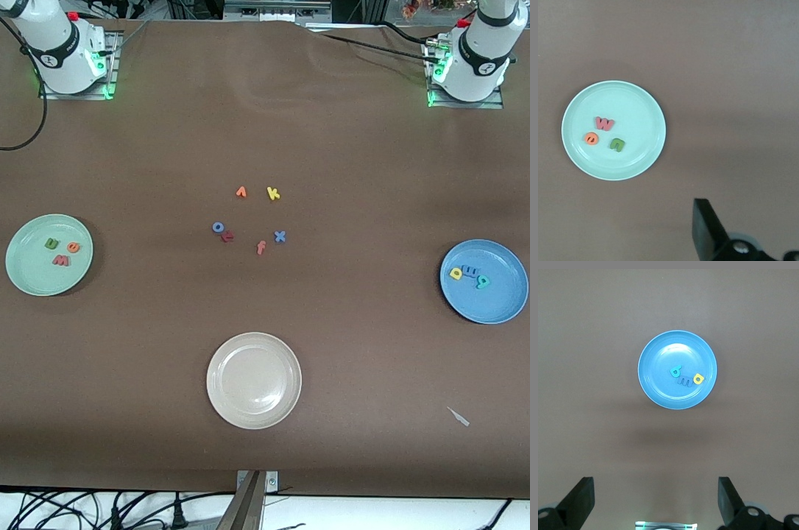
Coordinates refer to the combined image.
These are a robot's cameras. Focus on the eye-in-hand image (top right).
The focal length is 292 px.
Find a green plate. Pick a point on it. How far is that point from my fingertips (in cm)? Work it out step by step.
Where the fingertips would meet: at (610, 205), depth ≈ 16.4 cm
Green plate: at (613, 130), depth ≈ 57.7 cm
Ahead = object depth - fingertip depth = 57.7 - 16.4 = 41.3 cm
Right of the fingertips ≈ -2.0 cm
Down from the fingertips ≈ 0.3 cm
Total distance = sqrt(ahead^2 + right^2 + down^2) = sqrt(41.3^2 + (-2.0)^2 + 0.3^2) = 41.3 cm
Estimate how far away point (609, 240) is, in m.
0.624
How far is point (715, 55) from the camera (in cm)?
55.9
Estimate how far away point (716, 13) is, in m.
0.545
